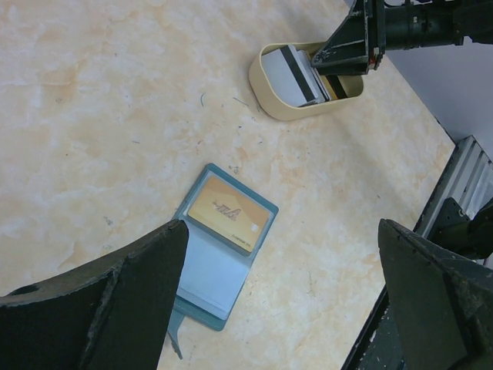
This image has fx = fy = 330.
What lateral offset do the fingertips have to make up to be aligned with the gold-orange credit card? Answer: left: 65 millimetres
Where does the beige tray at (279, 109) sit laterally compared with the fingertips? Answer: left: 3 millimetres
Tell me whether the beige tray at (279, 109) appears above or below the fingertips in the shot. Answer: above
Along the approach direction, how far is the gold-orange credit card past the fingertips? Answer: 143 millimetres
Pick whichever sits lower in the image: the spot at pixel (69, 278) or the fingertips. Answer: the spot at pixel (69, 278)
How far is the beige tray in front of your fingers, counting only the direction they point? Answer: 284 millimetres
